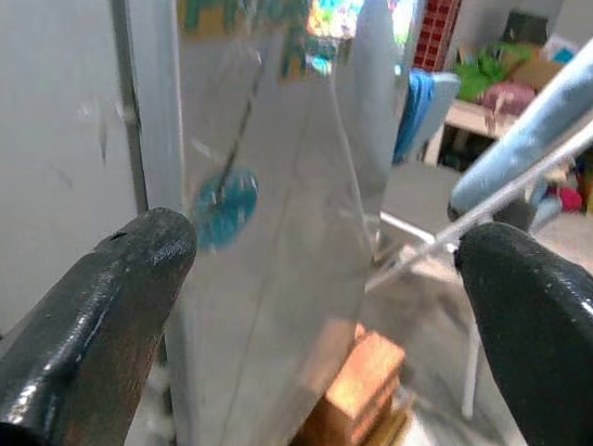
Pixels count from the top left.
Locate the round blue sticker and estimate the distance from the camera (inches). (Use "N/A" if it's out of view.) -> (x=224, y=207), 13.6 inches
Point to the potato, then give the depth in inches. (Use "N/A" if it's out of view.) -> N/A
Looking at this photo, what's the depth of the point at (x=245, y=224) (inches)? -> about 15.1 inches
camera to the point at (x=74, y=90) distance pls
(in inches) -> about 11.1 inches
